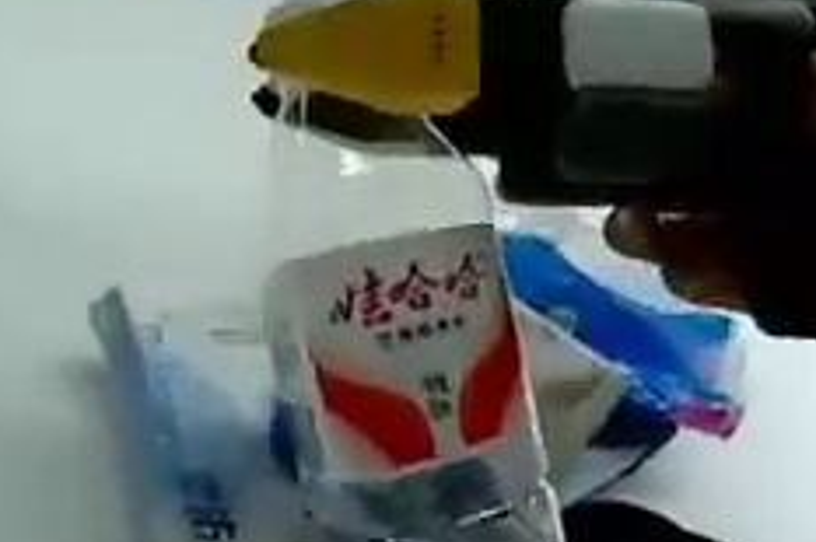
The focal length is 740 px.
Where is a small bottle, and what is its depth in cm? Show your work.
Pixel: (404, 382)
Opposite edges: (292, 424), (525, 373)
Size in the image = √((525 − 292)² + (424 − 373)²) = 239 px
Real size ≈ 5.0 cm
Depth = focal length × real size ÷ size in the image = 740 × 5.0 ÷ 239 = 15.5 cm
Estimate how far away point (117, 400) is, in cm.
23.1
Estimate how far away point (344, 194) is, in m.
0.160
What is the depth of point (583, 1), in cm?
14.7
